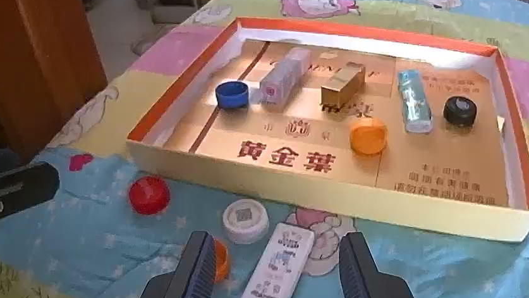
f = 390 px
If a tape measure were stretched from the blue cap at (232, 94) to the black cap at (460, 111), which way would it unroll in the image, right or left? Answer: Right
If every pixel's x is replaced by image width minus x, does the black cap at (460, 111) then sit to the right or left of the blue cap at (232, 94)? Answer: Left
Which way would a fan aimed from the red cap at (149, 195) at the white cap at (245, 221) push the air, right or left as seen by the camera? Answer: Right
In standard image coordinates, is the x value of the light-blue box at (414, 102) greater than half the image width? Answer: Yes
